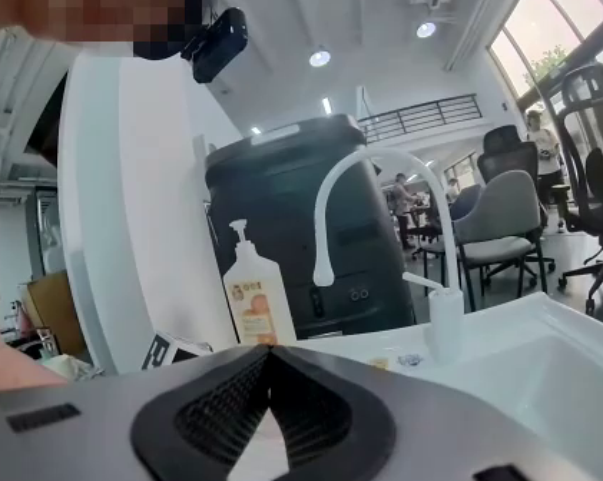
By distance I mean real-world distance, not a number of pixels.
(1) How far are point (82,198) and point (212,232) from each other? A rough figure will do. Say it as you would aloud.
Solution: thirty-six centimetres
(2) Which is farther from the spot the photo was taken from, point (237,110) or point (82,198)?
Solution: point (237,110)
(3) Measure how far point (237,110) and point (453,99) are from each other. A rough figure will do. Say it as you would aloud.
Solution: five hundred fifty-eight centimetres
(4) What's the straight distance from point (280,82) over to point (381,119)? A rough figure will do. Say it as you would aloud.
Solution: two hundred seventy-two centimetres
(5) Say the depth of point (212,232). A rough figure will do. Say it as you would aloud.
Solution: sixty-one centimetres
(6) Please tell me the depth of point (225,397) as seen from the camera. A rough figure will do. Say it as you would aloud.
Solution: seven centimetres
